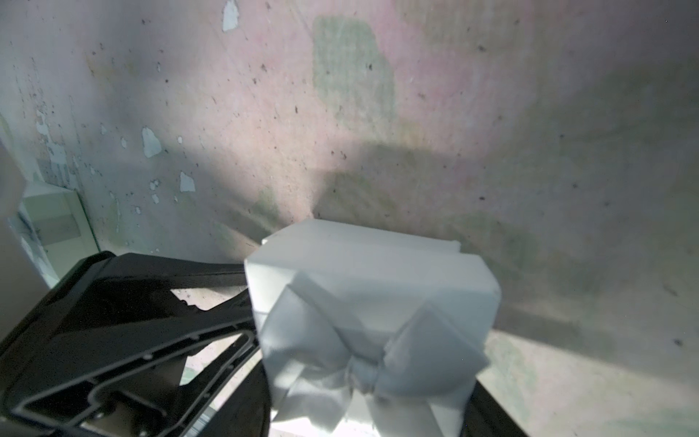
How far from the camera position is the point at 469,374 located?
0.210 ft

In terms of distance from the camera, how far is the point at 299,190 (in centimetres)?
12.4

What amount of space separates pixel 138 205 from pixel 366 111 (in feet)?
0.645

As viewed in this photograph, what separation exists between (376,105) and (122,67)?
0.539ft

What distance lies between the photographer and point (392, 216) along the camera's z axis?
0.353ft

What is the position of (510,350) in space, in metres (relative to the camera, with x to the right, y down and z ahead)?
(0.067, 0.049, 0.105)

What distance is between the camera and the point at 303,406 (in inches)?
2.92

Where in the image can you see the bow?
(363, 363)

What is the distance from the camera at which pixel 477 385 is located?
7.6 centimetres

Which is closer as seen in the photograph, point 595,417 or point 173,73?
point 595,417

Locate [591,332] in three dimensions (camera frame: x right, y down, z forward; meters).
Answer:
(0.088, 0.036, 0.090)

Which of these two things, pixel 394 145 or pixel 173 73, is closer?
pixel 394 145

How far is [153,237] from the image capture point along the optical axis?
196mm

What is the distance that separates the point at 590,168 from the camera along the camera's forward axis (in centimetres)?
7.6

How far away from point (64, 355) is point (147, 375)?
0.092 feet

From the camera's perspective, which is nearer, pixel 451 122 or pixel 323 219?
pixel 451 122

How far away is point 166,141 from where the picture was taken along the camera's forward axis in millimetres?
153

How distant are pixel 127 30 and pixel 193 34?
0.174 feet
